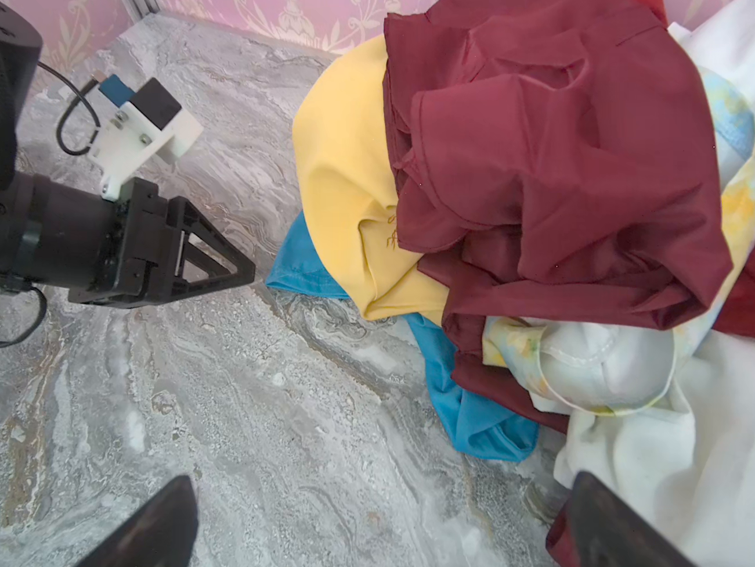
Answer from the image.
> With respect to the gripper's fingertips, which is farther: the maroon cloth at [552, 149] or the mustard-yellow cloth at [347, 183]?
The mustard-yellow cloth
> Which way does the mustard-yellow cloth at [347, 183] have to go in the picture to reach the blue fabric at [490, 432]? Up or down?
Down
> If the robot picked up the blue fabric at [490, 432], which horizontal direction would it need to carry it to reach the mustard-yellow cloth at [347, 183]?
Left
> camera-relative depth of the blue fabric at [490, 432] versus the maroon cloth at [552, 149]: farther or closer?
Farther
